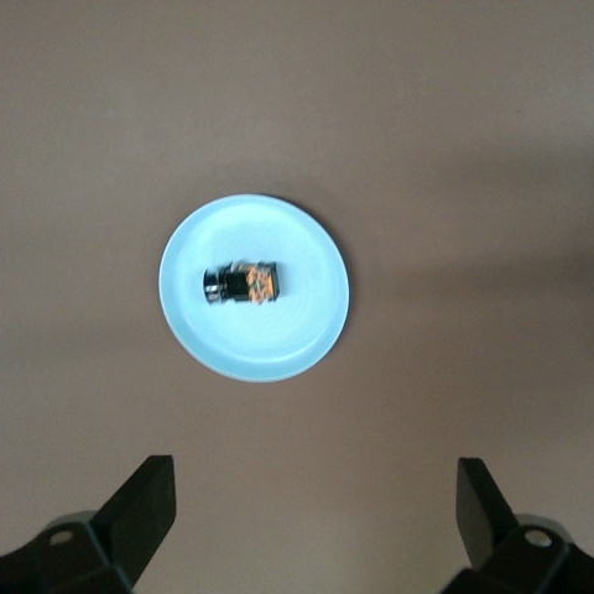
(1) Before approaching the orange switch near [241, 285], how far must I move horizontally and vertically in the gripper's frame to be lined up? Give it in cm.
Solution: Move the gripper 8.8 centimetres left and 5.3 centimetres up.
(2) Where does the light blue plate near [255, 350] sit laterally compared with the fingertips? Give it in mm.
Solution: 84 millimetres left or so.
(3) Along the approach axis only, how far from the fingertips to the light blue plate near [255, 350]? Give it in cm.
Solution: About 32.9 centimetres.
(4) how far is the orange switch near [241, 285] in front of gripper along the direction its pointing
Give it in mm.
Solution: Close to 288 millimetres.
